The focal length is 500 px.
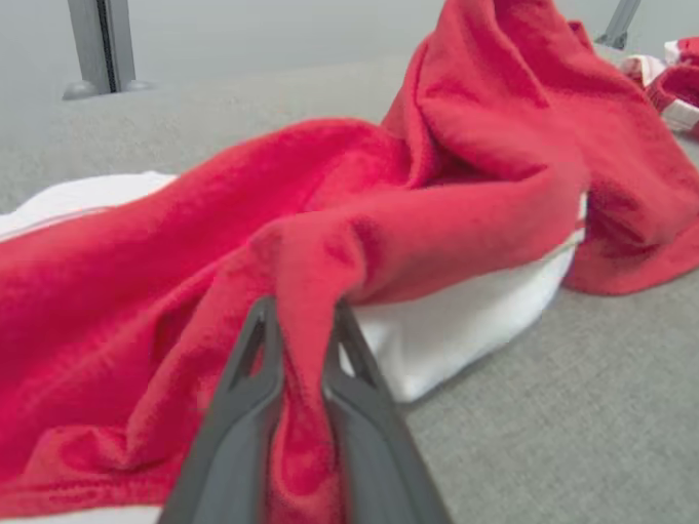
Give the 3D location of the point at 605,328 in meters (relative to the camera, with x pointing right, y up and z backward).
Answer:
(0.104, -0.027, -0.211)

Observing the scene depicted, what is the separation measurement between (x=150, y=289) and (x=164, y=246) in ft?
0.04

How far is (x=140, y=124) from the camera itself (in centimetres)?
29.7

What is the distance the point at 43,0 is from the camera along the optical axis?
1.669ft

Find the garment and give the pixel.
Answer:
(435,182)

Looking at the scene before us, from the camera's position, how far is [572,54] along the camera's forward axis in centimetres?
21.2

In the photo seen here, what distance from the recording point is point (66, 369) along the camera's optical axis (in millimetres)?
125

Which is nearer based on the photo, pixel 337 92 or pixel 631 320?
pixel 631 320

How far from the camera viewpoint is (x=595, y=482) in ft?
0.53

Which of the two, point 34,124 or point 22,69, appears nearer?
point 34,124

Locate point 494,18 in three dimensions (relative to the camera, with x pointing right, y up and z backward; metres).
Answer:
(0.053, 0.090, -0.189)

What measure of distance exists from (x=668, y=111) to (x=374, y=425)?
0.38 m

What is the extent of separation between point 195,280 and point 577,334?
0.15 metres

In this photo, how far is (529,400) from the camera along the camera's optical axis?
179 millimetres

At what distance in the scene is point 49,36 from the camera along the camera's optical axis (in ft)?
1.75

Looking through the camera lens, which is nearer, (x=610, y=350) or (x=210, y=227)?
(x=210, y=227)

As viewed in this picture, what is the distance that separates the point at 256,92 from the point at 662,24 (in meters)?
1.23

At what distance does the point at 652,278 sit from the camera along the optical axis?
227mm
